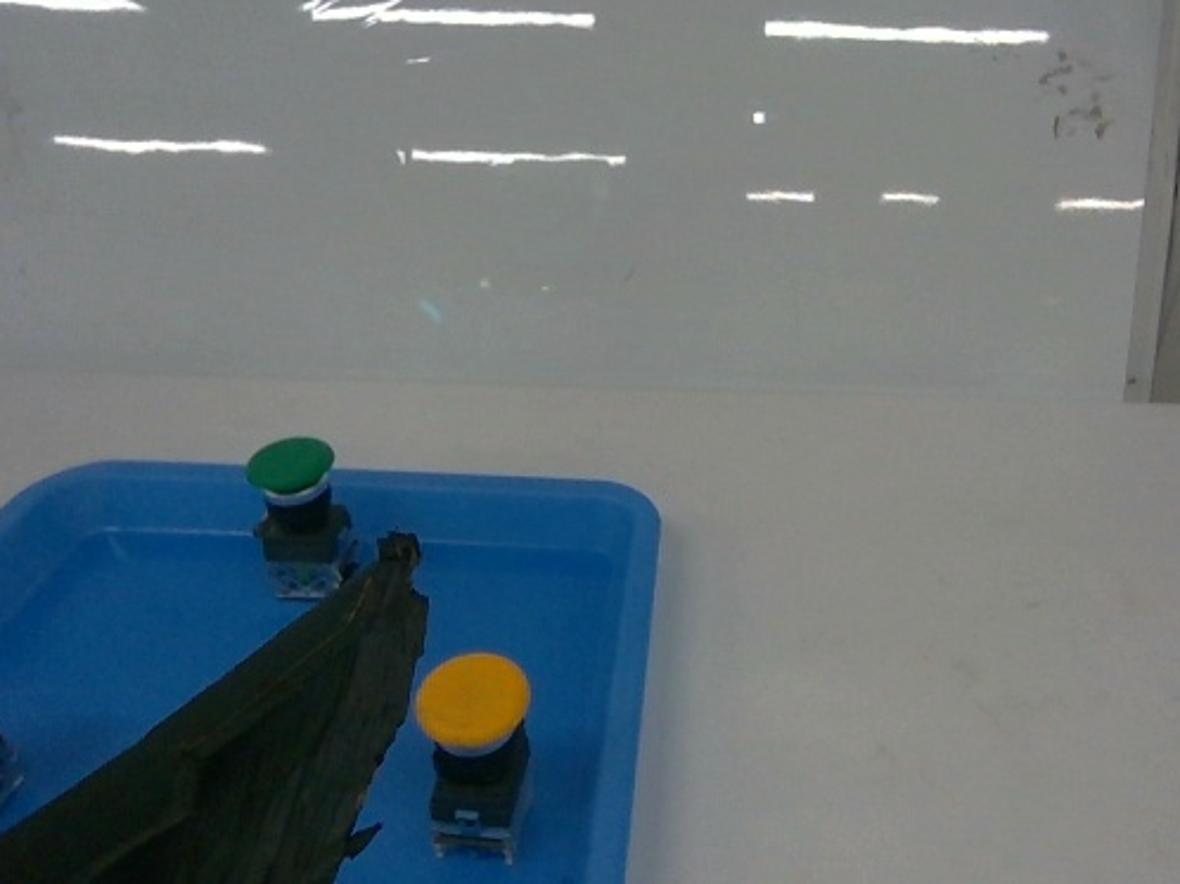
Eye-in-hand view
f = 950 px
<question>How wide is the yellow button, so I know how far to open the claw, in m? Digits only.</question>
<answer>0.037</answer>
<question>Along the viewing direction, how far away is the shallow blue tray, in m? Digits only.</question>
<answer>0.463</answer>
